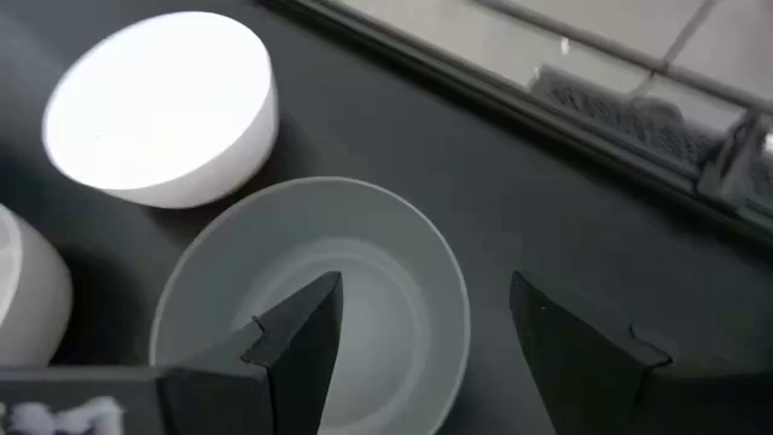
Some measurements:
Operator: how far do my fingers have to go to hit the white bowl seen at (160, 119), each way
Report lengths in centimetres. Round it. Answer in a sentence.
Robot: In the tool frame, the white bowl seen at (160, 119) is offset from the fingertips by 20 cm to the left, 2 cm up and 24 cm forward.
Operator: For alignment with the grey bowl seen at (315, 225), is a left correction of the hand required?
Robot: Yes.
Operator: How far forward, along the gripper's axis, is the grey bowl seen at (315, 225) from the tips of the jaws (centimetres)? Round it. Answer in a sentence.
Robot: Along where the gripper points, the separation between its tips and the grey bowl seen at (315, 225) is 15 cm.
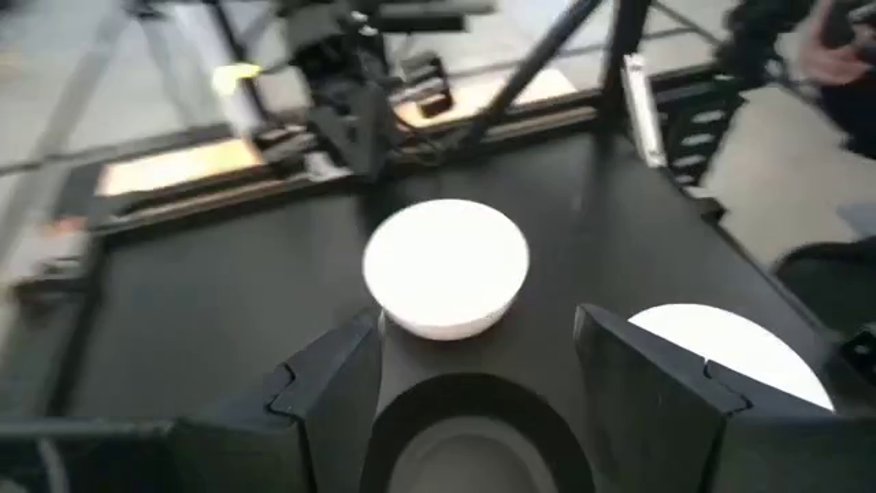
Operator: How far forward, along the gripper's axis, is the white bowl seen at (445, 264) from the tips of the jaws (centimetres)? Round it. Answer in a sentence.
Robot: Along where the gripper points, the separation between its tips and the white bowl seen at (445, 264) is 35 cm.
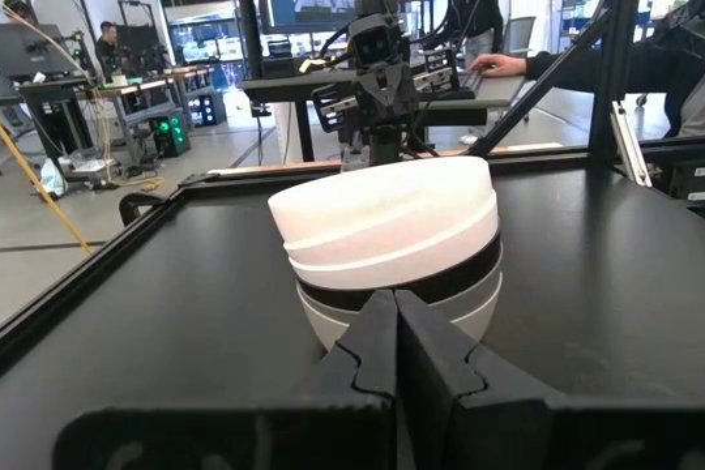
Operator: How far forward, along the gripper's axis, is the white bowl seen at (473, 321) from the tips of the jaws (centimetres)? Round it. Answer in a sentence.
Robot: Along where the gripper points, the separation between its tips and the white bowl seen at (473, 321) is 14 cm.
